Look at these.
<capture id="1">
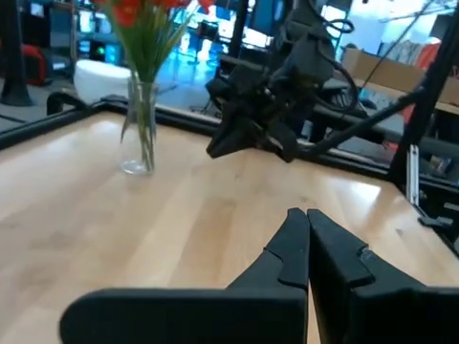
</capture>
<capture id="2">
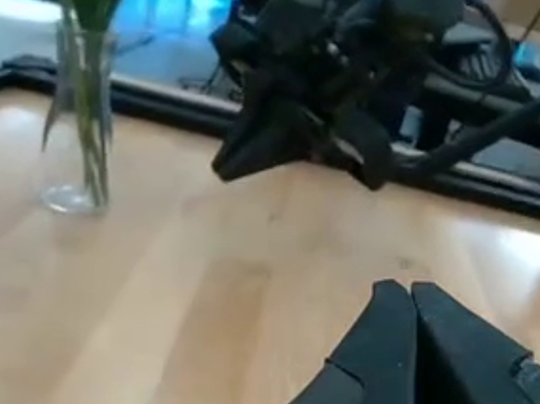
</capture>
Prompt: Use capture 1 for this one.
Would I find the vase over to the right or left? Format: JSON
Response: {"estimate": "left"}

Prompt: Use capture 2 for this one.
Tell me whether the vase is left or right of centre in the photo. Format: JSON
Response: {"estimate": "left"}

